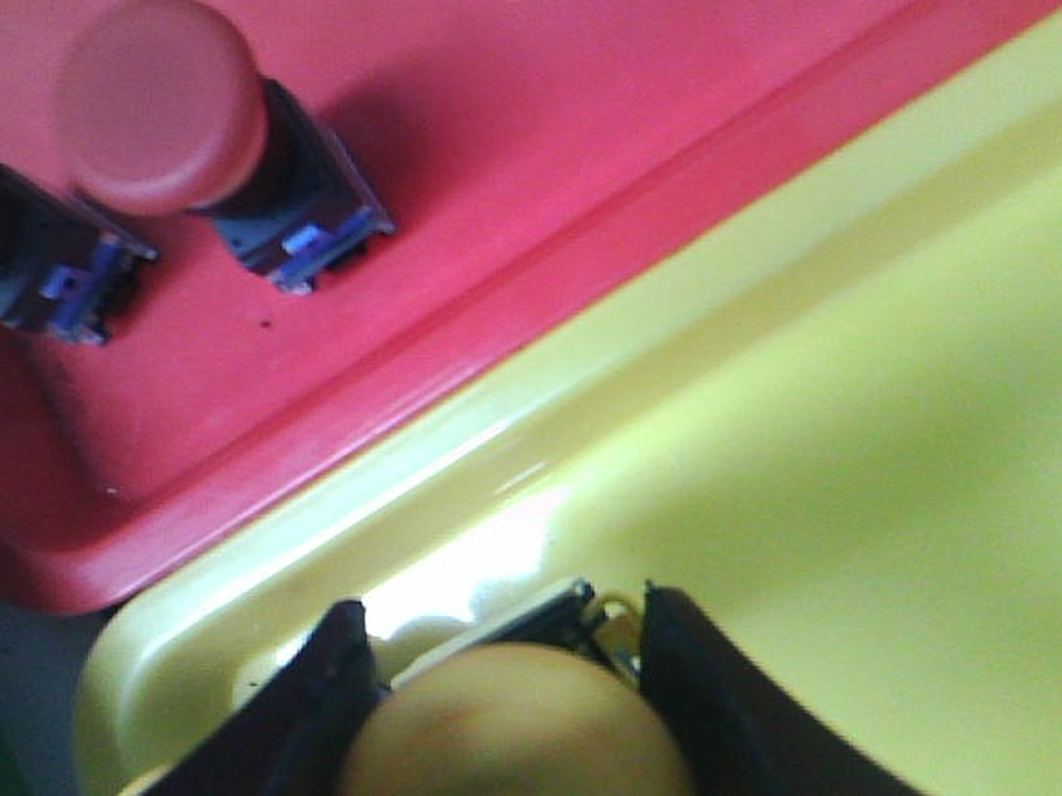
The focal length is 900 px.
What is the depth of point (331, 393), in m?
0.203
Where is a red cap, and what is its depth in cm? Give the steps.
Pixel: (162, 110)
Edge pixels: (57, 107), (263, 107)
Size in the image = 263 - 57 = 206 px
Real size ~ 3.6 cm
Distance from the camera = focal length * real size / size in the image = 900 * 3.6 / 206 = 15.7 cm
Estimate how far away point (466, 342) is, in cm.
19.3
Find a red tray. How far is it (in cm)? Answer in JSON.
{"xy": [549, 145], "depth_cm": 22.0}
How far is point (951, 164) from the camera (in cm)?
17.9
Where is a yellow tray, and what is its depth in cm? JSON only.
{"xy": [822, 426], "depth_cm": 20.7}
